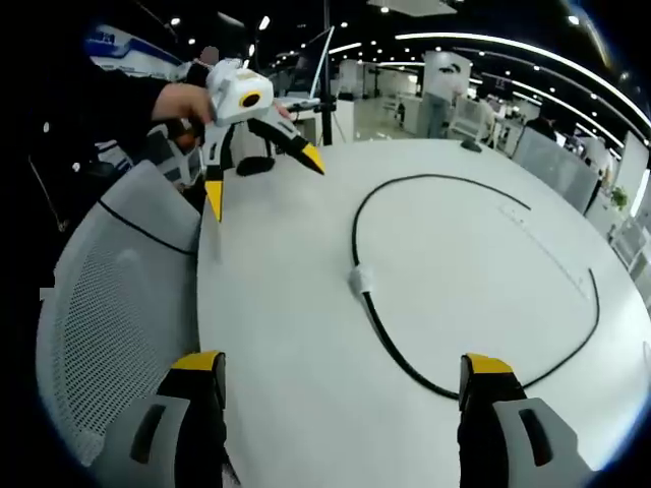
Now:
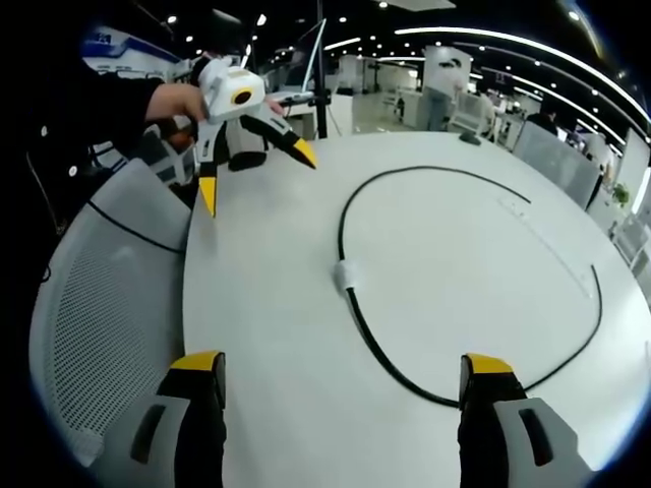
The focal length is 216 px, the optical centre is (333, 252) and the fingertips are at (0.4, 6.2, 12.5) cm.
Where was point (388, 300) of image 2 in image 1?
[402, 304]
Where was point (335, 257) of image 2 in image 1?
[350, 262]
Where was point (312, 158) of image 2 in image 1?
[320, 163]
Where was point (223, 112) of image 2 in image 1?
[230, 114]
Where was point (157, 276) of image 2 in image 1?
[169, 277]
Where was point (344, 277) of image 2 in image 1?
[360, 281]
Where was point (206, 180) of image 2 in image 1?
[213, 184]
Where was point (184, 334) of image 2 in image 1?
[199, 336]
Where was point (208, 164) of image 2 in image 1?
[214, 167]
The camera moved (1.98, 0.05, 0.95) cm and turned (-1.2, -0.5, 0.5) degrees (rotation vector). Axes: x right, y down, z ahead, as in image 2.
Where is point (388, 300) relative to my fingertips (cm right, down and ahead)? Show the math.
Same point in image 1: (402, 304)
Lens distortion: too large to triangulate
Depth ≈ 21.8 cm
Right of the camera ≈ 5.8 cm
Down from the camera ≈ 5.0 cm
Offset = (right, down, depth) - fingertips = (5.8, 5.0, 21.8) - (0.4, 6.2, 12.5) = (5.4, -1.2, 9.3) cm
Is that point where the fingertips would close? no
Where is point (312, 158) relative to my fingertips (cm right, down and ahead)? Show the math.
Same point in image 1: (320, 163)
Lens distortion: small
Without the rotation = (320, 163) rotated by (1.2, 0.5, -0.5) degrees = (321, 158)
Disparity in x = 321 - 312 = 9 px, too small to triangulate
Depth ≈ 28.9 cm
Right of the camera ≈ -2.9 cm
Down from the camera ≈ -13.6 cm
Offset = (right, down, depth) - fingertips = (-2.9, -13.6, 28.9) - (0.4, 6.2, 12.5) = (-3.3, -19.8, 16.4) cm
Is that point where the fingertips would close? no
